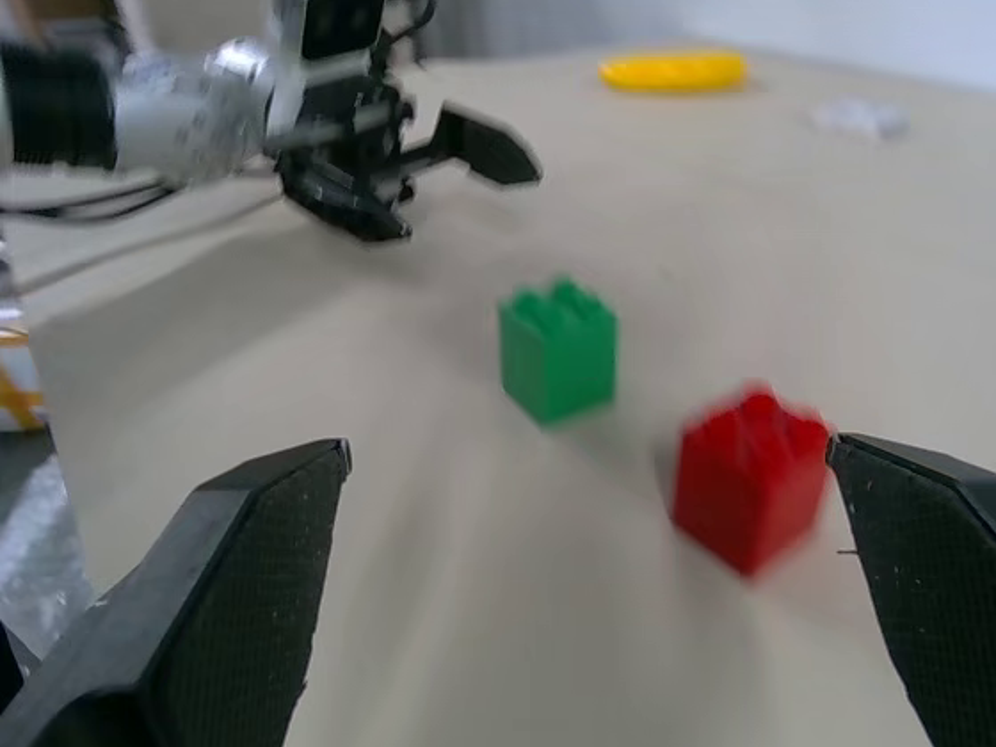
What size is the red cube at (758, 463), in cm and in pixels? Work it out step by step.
Actual size: about 4.6 cm
Edge pixels: (699, 543), (796, 413)
Size in the image = sqrt((796 - 699)^2 + (543 - 413)^2) = 162 px
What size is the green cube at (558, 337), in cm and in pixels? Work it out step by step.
Actual size: about 4.9 cm
Edge pixels: (556, 282), (561, 418)
Size in the image = sqrt((561 - 556)^2 + (418 - 282)^2) = 136 px
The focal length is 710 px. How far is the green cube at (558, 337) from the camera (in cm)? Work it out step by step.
Distance = focal length * actual size / size in the image = 710 * 4.9 / 136 = 25.6 cm
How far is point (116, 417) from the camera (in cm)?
26.0
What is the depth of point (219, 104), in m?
0.338
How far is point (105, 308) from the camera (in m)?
0.327
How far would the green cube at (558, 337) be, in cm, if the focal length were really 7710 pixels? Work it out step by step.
Distance = focal length * actual size / size in the image = 7710 * 4.9 / 136 = 277.8 cm
